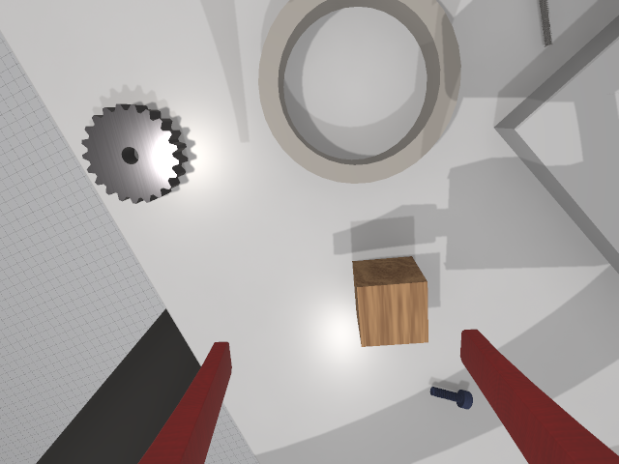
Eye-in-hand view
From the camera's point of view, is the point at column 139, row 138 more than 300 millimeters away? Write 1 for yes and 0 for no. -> 0
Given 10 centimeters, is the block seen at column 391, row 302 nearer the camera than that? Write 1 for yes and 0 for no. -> 0
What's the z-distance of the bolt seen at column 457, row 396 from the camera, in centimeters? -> Somewhere near 24.4 centimeters.
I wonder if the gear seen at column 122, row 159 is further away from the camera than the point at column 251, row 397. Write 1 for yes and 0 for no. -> 0
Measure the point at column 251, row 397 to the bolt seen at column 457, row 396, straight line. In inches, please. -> About 5.5 inches apart.
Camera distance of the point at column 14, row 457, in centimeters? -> I'd say 150.9 centimeters.
